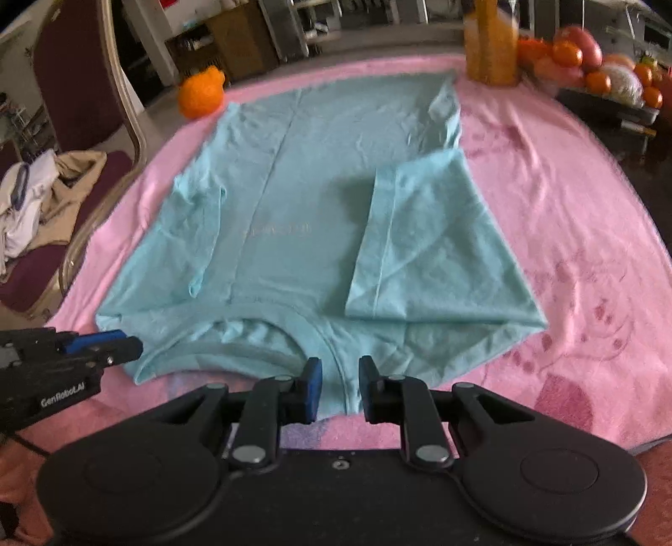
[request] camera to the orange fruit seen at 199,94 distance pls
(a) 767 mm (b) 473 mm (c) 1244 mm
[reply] (b) 473 mm
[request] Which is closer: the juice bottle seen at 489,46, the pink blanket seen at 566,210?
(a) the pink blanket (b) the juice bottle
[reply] (a) the pink blanket
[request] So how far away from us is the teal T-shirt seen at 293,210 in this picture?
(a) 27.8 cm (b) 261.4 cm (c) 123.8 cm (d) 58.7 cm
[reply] (a) 27.8 cm
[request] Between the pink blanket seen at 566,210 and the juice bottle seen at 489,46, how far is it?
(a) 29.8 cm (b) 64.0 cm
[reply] (a) 29.8 cm
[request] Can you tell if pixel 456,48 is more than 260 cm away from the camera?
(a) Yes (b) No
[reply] (b) No
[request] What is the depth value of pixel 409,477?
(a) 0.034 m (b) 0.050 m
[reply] (b) 0.050 m
